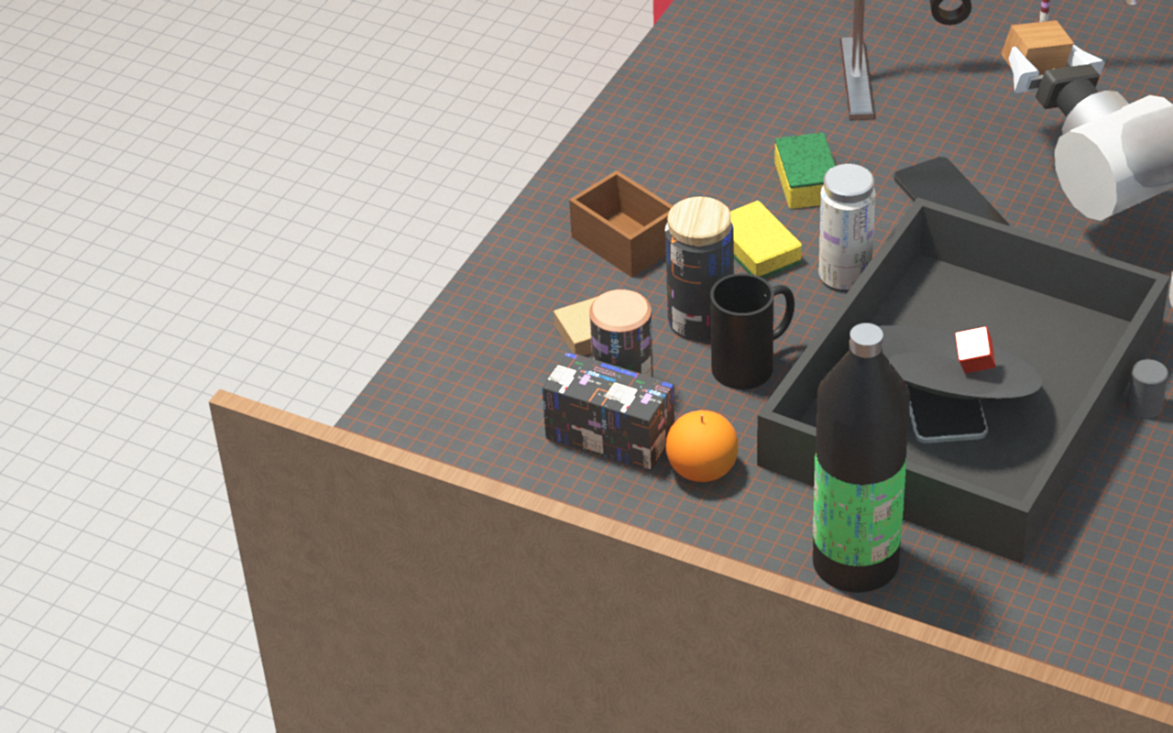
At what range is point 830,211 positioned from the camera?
8.948 feet

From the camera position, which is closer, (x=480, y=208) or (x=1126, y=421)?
(x=1126, y=421)

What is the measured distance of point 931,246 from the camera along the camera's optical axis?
9.259 feet

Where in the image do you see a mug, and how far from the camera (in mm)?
(745,329), 2630 mm

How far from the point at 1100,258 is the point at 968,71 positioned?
0.47 metres

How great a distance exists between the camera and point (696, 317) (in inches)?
107.25

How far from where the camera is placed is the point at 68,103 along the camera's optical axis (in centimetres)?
457.5

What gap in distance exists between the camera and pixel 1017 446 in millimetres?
2605

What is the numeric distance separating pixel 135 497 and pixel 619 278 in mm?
1268

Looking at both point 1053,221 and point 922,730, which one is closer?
point 922,730

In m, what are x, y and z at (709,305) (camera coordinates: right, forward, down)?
(0.136, 2.713, -0.067)

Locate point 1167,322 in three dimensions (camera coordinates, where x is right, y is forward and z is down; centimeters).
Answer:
(64.7, 274.1, -5.0)

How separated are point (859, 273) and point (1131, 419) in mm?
352

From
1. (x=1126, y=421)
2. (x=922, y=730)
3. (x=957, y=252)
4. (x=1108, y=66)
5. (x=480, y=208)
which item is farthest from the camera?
(x=480, y=208)

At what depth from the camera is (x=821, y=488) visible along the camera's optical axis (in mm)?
2400

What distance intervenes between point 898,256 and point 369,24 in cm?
216.2

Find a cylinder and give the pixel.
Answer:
(1147, 388)

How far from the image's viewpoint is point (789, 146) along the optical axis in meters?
2.94

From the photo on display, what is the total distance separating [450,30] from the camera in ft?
15.40
